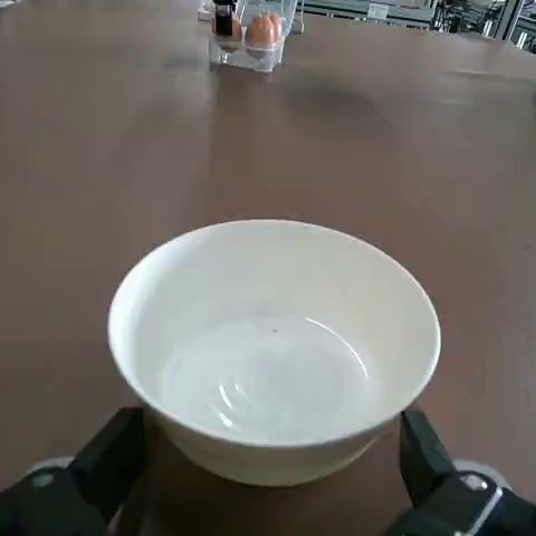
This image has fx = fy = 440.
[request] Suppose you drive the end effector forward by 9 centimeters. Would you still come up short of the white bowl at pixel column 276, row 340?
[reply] No
